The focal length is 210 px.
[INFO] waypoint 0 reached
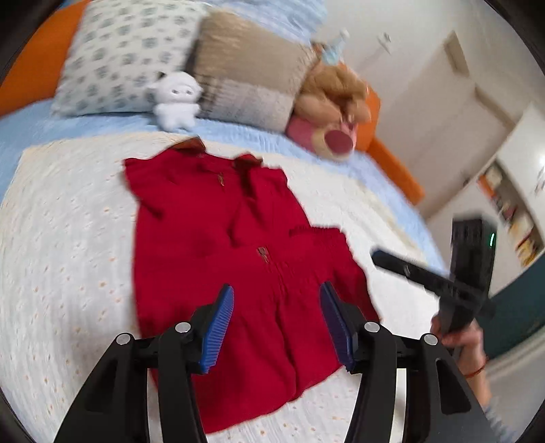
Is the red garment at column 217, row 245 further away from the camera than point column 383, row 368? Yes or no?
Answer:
Yes
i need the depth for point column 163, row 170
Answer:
31.5 cm
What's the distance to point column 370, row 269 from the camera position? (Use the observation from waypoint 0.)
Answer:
44.7 cm
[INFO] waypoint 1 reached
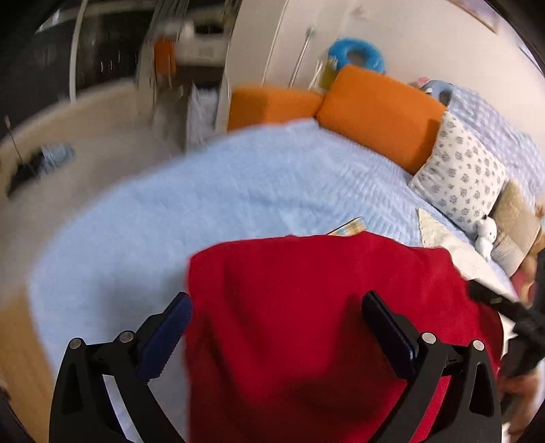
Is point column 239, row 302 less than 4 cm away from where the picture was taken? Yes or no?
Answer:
No
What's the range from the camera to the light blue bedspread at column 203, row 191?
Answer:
34.3 cm
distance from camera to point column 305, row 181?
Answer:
44.2 cm
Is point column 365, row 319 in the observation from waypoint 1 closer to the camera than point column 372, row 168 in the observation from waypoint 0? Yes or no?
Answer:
Yes
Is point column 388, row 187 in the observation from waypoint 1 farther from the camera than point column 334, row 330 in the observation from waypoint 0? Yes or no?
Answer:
Yes
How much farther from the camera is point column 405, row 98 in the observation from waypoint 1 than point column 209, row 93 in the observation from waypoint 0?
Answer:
16.7 cm
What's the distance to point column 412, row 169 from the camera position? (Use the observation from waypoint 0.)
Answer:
206.6 cm
